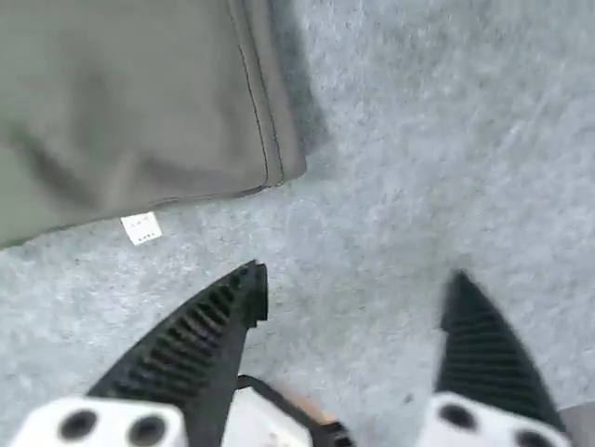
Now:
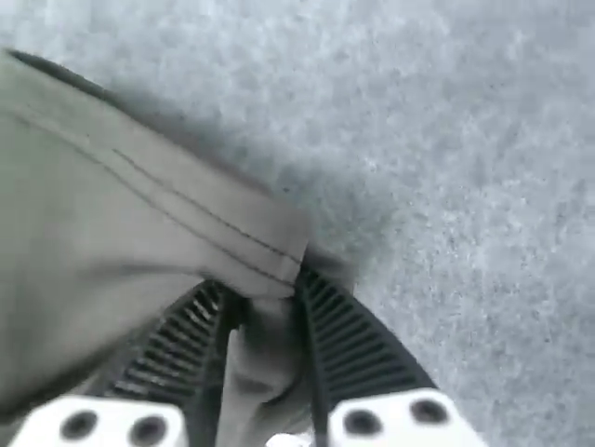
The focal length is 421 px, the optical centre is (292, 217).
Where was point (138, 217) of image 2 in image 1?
out of view
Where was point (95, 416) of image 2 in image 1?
on the gripper
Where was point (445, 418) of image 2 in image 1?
on the gripper
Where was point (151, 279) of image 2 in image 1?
out of view
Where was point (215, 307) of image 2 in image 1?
on the gripper
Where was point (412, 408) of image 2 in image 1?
on the gripper
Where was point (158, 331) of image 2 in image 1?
on the gripper
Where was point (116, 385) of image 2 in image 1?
on the gripper
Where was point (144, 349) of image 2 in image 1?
on the gripper
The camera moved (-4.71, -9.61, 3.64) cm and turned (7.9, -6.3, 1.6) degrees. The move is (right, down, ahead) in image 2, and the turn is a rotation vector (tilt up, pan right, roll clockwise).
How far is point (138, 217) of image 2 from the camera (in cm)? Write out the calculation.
In image 1: out of view, so can't triangulate
Depth by eye ≈ 14.7 cm
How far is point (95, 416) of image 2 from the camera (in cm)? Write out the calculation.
In image 1: it moves with the camera, so can't triangulate
Depth by eye ≈ 7.4 cm
